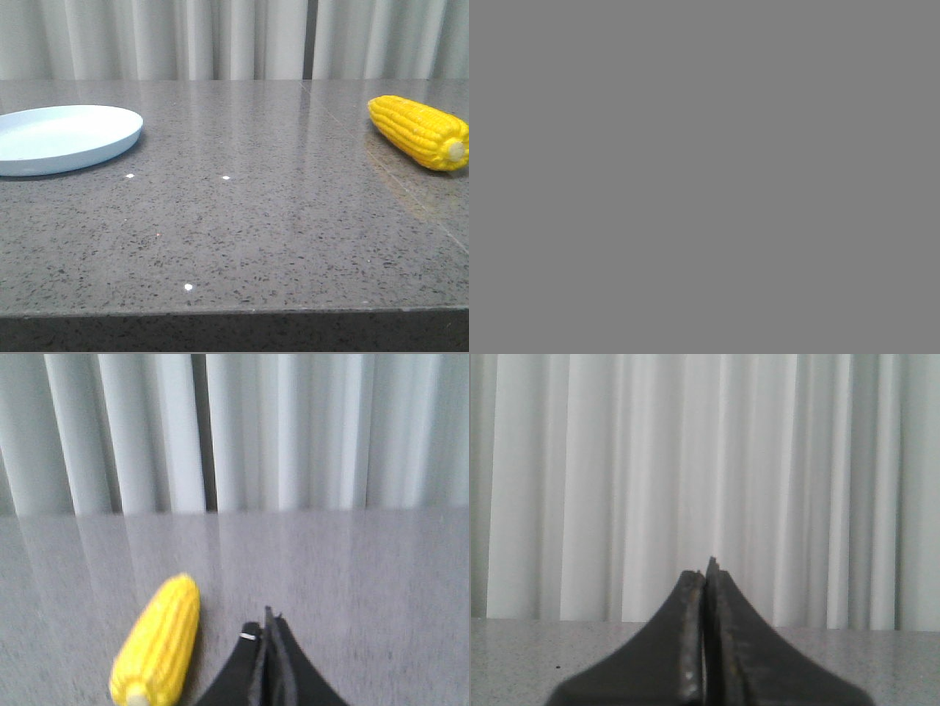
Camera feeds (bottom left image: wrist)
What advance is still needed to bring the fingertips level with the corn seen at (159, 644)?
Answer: 15.0 cm
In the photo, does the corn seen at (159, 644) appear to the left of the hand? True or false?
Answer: true
